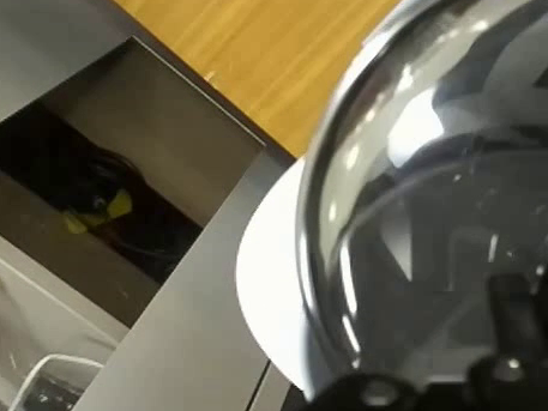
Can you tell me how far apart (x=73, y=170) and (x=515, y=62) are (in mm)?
943

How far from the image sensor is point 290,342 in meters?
0.31

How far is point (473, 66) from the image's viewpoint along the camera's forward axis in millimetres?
157

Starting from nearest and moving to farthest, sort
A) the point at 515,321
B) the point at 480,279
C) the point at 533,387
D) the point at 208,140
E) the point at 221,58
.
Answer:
the point at 533,387 → the point at 515,321 → the point at 480,279 → the point at 221,58 → the point at 208,140

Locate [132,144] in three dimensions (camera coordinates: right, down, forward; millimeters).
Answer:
(-161, -72, 1097)

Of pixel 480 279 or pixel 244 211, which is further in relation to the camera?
pixel 244 211

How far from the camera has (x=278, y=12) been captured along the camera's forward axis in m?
0.79

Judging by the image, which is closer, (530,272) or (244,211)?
(530,272)

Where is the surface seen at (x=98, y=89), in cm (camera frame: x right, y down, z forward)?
(-19.5, -13.3, 107.7)

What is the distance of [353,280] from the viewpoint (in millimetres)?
172

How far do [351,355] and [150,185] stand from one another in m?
0.94

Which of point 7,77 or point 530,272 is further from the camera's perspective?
point 7,77

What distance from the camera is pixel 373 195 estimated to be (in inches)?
6.59

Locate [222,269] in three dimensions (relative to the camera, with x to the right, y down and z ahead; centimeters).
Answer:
(-4.3, 5.7, 80.7)

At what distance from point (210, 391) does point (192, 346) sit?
0.04 m

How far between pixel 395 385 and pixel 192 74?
941 mm

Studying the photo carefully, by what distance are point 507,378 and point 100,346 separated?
69.1 cm

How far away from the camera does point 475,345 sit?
167mm

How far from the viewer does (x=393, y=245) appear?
0.17 m

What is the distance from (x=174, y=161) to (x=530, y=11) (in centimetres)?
95.4

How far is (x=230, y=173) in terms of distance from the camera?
3.518 ft

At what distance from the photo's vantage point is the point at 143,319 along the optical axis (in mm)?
713

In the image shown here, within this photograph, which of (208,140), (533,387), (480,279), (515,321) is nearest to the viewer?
(533,387)
